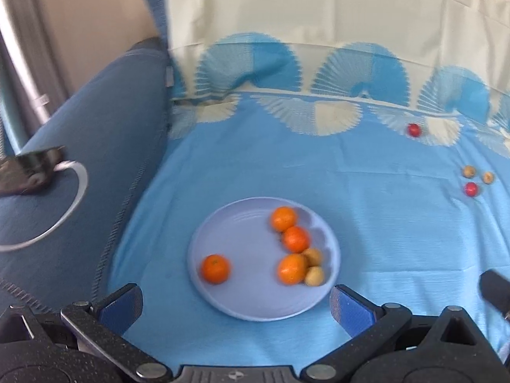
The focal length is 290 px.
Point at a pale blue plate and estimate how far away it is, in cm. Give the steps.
Pixel: (246, 299)
Edges: (187, 259), (340, 259)
Size in the image = 340 − 187 = 153 px
Physical size ≈ 20.0 cm
Distance = focal length × physical size ÷ size in the image = 290 × 20.0 ÷ 153 = 37.9 cm
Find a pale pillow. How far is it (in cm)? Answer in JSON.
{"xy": [324, 16], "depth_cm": 52.4}
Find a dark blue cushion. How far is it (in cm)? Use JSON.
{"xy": [52, 198], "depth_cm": 28.5}
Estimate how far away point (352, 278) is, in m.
0.359
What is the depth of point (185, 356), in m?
0.307
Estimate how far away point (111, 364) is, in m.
0.064
